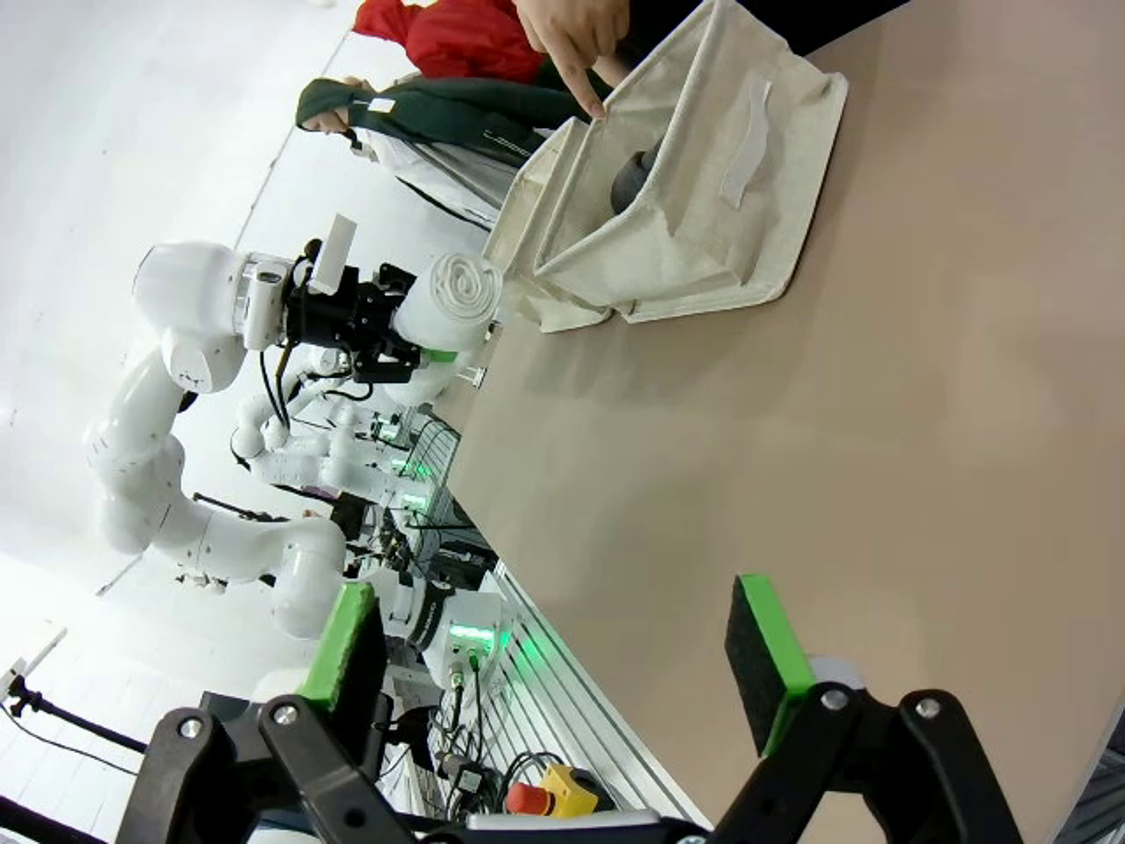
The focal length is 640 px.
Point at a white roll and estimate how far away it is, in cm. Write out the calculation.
Pixel: (447, 312)
Endpoints: (429, 347), (472, 256)
Size in pixels = sqrt((472 - 429)^2 + (347 - 256)^2) = 101 px
Real size ≈ 9.5 cm
Depth = focal length * real size / size in pixels = 640 * 9.5 / 101 = 60.2 cm
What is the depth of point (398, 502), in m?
2.323
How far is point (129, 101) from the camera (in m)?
3.604
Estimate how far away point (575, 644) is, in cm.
53.3
